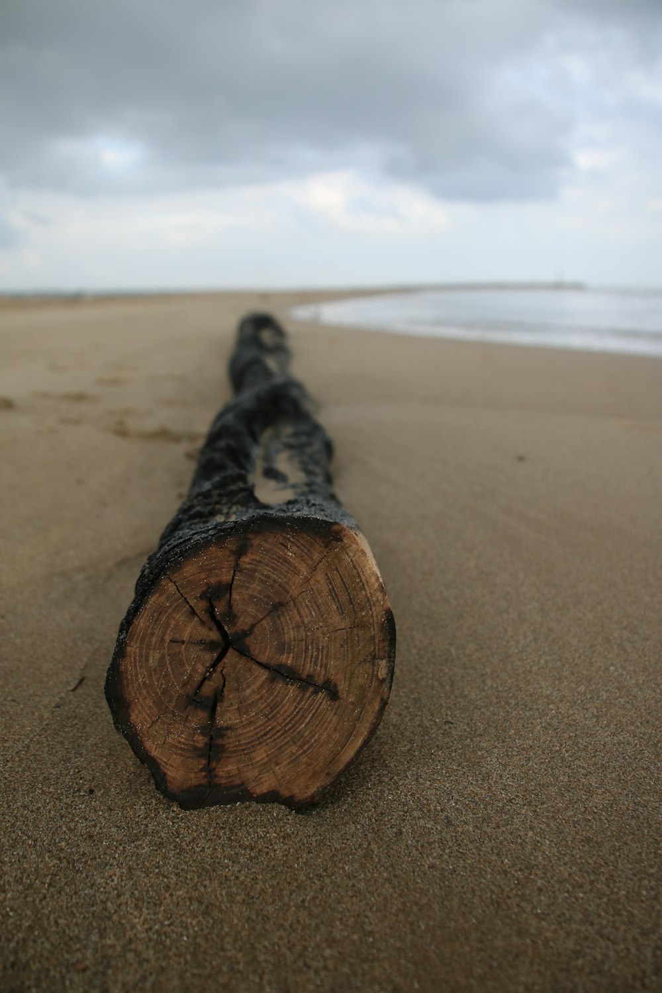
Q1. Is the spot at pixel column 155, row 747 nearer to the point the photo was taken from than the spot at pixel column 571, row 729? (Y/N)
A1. Y.

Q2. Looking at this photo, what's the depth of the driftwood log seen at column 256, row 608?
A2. 742 millimeters.

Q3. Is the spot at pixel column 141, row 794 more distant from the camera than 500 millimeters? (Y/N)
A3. Y.

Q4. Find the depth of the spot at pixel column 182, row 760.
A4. 746 millimeters.

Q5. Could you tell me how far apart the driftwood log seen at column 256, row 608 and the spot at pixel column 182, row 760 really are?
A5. 177 millimeters.

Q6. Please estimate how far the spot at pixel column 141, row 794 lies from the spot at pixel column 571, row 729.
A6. 504 millimeters.

